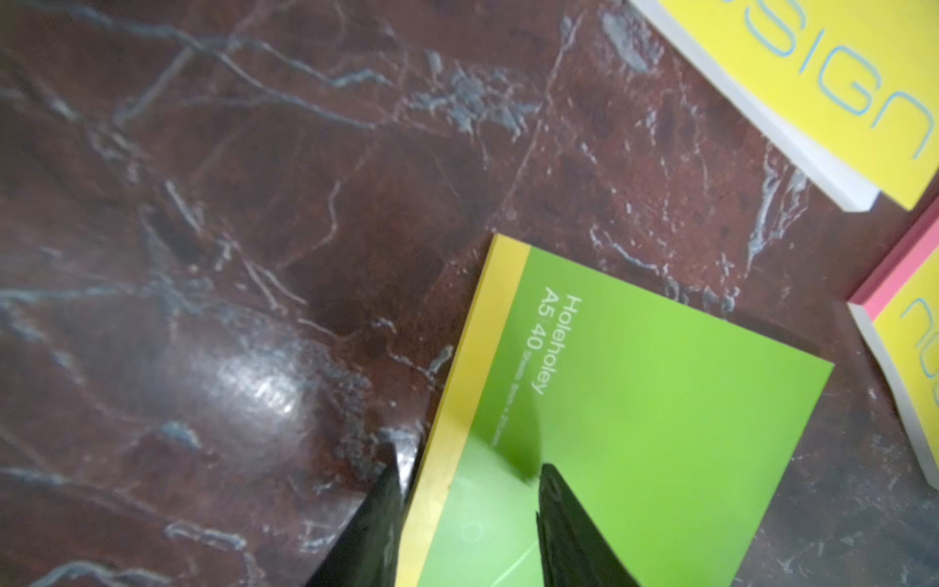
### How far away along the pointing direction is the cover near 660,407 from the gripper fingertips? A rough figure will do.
23 millimeters

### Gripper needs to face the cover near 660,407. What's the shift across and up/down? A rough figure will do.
Right by 68 millimeters; up by 2 millimeters

